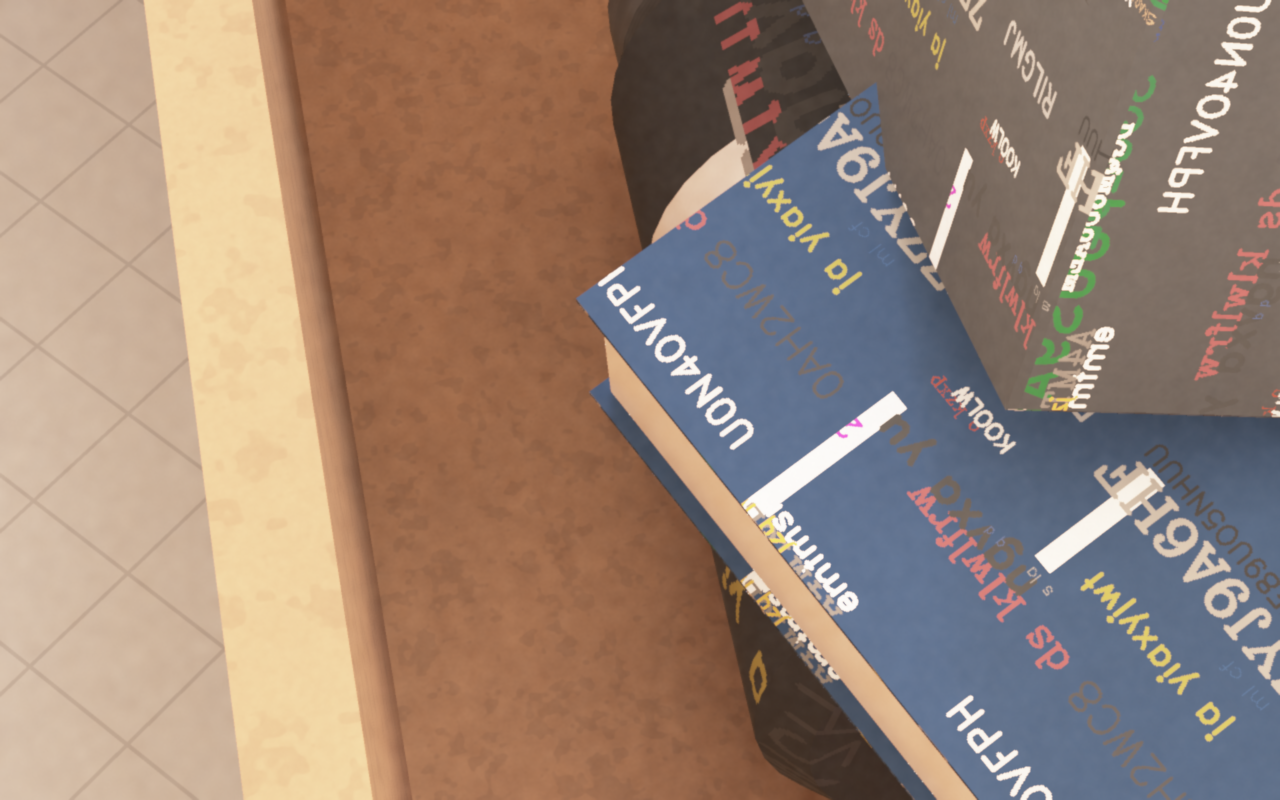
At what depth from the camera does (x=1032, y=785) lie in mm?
302

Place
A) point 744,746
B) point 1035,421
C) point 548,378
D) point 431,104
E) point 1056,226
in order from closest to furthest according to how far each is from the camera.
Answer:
point 1056,226 → point 1035,421 → point 744,746 → point 548,378 → point 431,104

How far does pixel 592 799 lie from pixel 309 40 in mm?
148

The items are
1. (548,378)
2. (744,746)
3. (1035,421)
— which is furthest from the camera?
(548,378)

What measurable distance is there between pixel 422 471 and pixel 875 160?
0.486 ft

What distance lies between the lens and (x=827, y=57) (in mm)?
409

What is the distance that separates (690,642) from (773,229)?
128 mm

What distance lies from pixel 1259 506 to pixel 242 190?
0.110 metres

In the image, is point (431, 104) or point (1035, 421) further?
point (431, 104)

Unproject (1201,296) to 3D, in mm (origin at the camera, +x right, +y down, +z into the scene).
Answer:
(54, -10, 287)

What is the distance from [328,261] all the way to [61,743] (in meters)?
0.090

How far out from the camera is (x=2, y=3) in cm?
51.2

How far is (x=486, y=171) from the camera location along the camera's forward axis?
1.593ft

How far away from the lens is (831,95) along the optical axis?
0.405 m

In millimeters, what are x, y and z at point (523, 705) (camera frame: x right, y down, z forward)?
(-17, 44, 432)

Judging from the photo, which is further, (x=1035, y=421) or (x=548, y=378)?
(x=548, y=378)

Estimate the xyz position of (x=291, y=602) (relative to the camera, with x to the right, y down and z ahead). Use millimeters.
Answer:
(-29, 17, 250)

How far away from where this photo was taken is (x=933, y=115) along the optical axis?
31.1 centimetres

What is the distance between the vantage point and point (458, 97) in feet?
1.621

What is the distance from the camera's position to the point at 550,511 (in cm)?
45.0

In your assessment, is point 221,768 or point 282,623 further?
point 221,768

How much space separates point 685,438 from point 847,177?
0.033 m

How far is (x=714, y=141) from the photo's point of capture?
41.3cm
